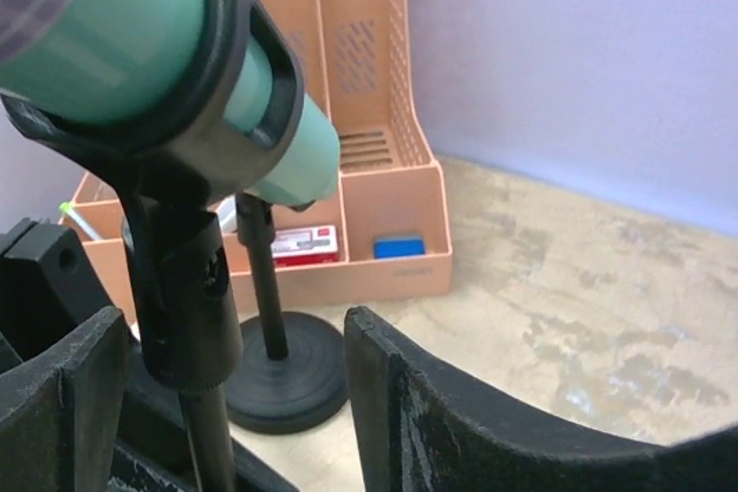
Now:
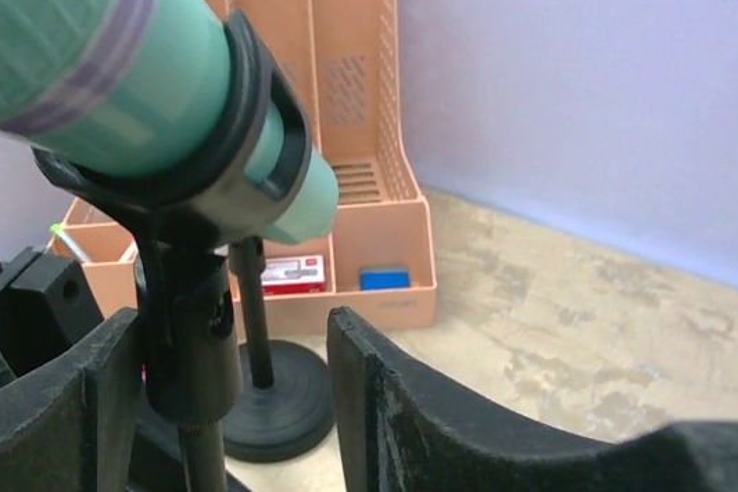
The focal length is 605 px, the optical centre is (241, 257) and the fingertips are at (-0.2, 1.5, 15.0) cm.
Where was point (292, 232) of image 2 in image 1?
[290, 189]
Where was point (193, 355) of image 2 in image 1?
[188, 318]
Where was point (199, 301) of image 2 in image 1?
[190, 259]
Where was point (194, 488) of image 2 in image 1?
[199, 456]
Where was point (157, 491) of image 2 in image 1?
[162, 461]
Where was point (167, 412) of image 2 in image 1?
[165, 379]
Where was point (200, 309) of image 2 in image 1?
[192, 268]
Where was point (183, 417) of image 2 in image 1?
[183, 383]
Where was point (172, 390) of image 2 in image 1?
[170, 356]
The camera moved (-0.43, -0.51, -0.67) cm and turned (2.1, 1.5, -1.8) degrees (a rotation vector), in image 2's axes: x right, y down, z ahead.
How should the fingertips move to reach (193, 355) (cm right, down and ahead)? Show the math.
In image 1: (188, 318)
Lens distortion: small
Corrected for the turn = (188, 318) rotated by (-2.1, -1.5, 1.8) degrees = (169, 339)
Parallax in x = 169 − 193 = -24 px
Pixels from centre = 169 − 241 = -72 px
Depth = (focal length × move right − pixels from centre × move ahead) ÷ parallax = (605 × (-0.43) − (-72) × (-0.67)) ÷ (-24) = (-260.15 − 48.24) ÷ (-24) = -308.39 ÷ (-24) = 12.8 cm
Right of the camera = (x − centre x) × depth ÷ focal length = (193 − 241) × 12.8 ÷ 605 = -1.0 cm
Down from the camera = (y − centre y) × depth ÷ focal length = (355 − 257) × 12.8 ÷ 605 = 2.1 cm
Offset = (right, down, depth) − fingertips = (-1.0, 2.1, 12.8) − (-0.2, 1.5, 15.0) = (-0.8, 0.6, -2.2) cm
Between the fingers? maybe
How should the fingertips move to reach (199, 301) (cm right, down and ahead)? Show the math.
In image 1: (190, 259)
Lens distortion: small
Corrected for the turn = (190, 259) rotated by (-2.1, -1.5, 1.8) degrees = (174, 279)
Parallax in x = 174 − 199 = -25 px
Pixels from centre = 174 − 241 = -67 px
Depth = (focal length × move right − pixels from centre × move ahead) ÷ parallax = (605 × (-0.43) − (-67) × (-0.67)) ÷ (-25) = (-260.15 − 44.89) ÷ (-25) = -305.04 ÷ (-25) = 12.2 cm
Right of the camera = (x − centre x) × depth ÷ focal length = (199 − 241) × 12.2 ÷ 605 = -0.8 cm
Down from the camera = (y − centre y) × depth ÷ focal length = (301 − 257) × 12.2 ÷ 605 = 0.9 cm
Offset = (right, down, depth) − fingertips = (-0.8, 0.9, 12.2) − (-0.2, 1.5, 15.0) = (-0.6, -0.6, -2.8) cm
Between the fingers? no
